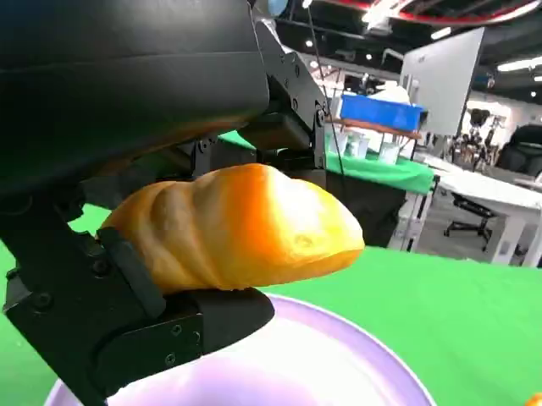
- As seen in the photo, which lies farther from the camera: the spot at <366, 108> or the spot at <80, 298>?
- The more distant is the spot at <366, 108>.
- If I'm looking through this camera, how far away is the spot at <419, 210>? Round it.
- 0.88 m.
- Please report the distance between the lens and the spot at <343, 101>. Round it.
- The camera is 0.92 m from the spot at <343, 101>.
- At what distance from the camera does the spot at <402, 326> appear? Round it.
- Its depth is about 0.30 m.
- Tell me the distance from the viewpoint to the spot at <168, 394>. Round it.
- Depth: 0.19 m.
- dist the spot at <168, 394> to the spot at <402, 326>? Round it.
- That's roughly 0.21 m.
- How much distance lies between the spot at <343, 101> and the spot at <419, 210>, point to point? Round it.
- About 0.36 m, straight-line.
